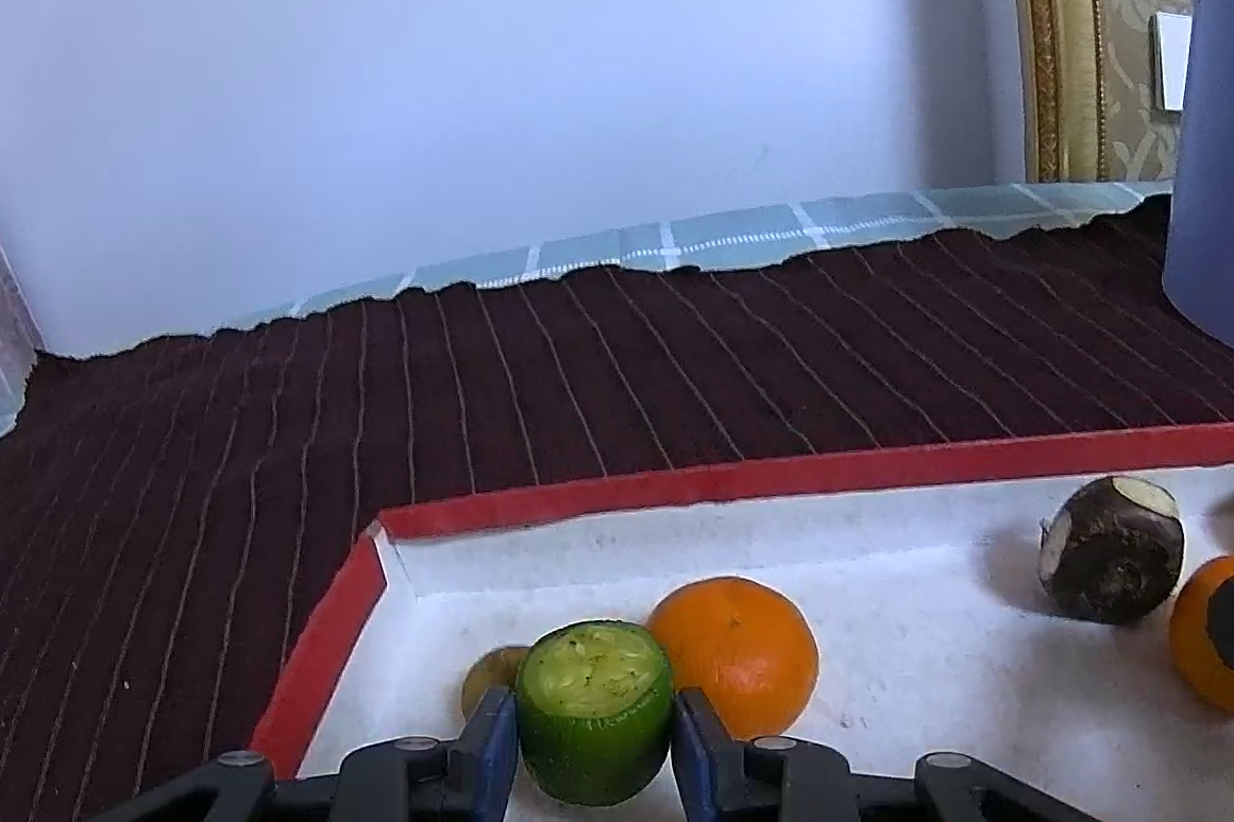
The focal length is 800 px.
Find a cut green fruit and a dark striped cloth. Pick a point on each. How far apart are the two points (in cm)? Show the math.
Cut green fruit: at (593, 711), depth ≈ 14.1 cm
Dark striped cloth: at (199, 487), depth ≈ 34.7 cm
Difference across the image ≈ 19.5 cm
Depth difference = 34.7 - 14.1 = 20.6 cm
Distance = √(difference across the image² + depth difference²) = √(19.5² + 20.6²) = 28.4 cm
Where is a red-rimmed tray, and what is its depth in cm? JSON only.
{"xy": [315, 668], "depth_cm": 19.8}
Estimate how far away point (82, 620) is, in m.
0.28
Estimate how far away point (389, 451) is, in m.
0.34
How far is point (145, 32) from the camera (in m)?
0.64
